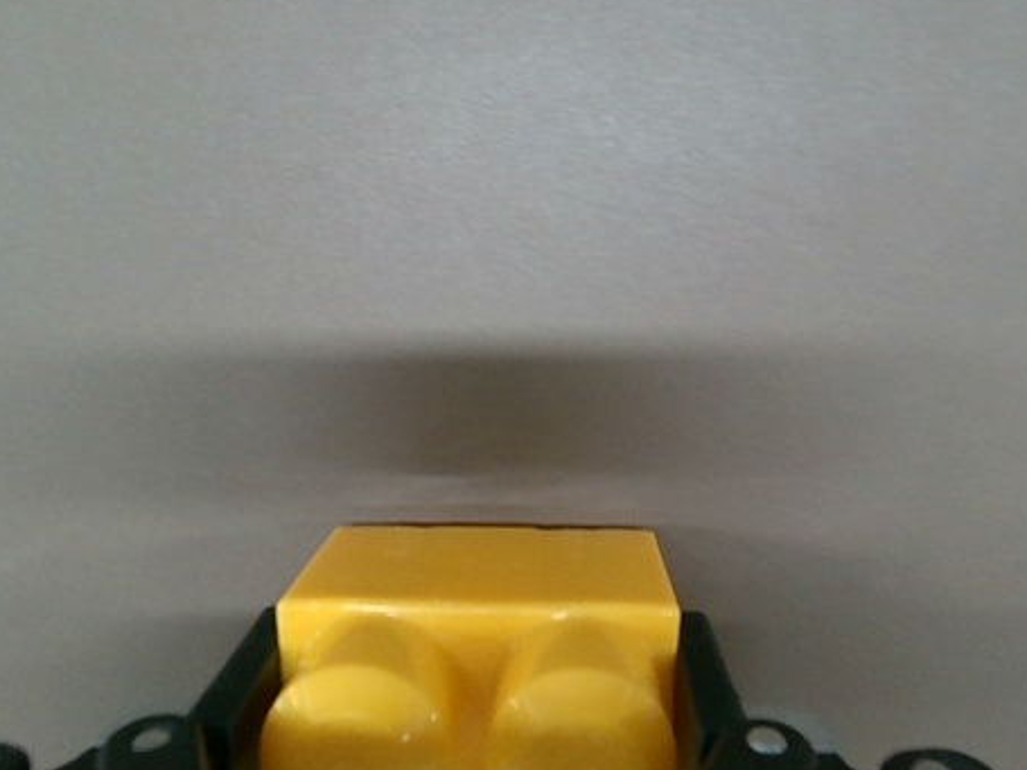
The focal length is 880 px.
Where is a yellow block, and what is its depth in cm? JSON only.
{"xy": [459, 658], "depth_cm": 13.8}
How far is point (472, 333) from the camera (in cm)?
17.5
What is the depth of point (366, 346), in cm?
17.5
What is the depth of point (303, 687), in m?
0.124
